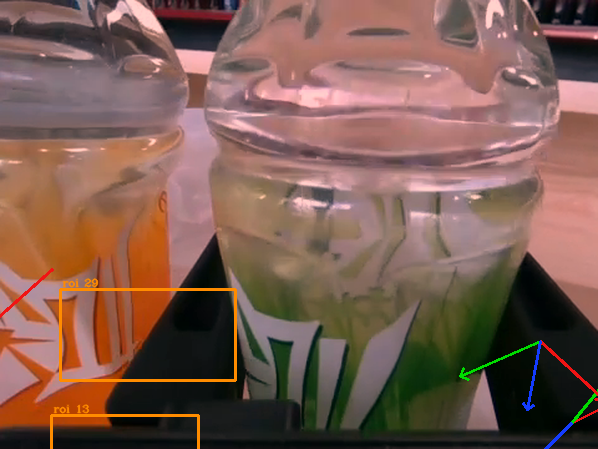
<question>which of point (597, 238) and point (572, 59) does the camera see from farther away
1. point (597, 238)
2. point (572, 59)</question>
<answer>2</answer>
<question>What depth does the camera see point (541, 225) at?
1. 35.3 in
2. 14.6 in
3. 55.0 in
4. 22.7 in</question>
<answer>2</answer>
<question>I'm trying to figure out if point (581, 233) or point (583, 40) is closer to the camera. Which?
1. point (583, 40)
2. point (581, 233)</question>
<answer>2</answer>
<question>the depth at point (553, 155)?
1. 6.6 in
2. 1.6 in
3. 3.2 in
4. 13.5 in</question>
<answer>4</answer>
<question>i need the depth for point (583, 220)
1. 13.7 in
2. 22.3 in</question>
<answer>1</answer>
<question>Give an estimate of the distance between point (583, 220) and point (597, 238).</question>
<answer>0.8 in</answer>
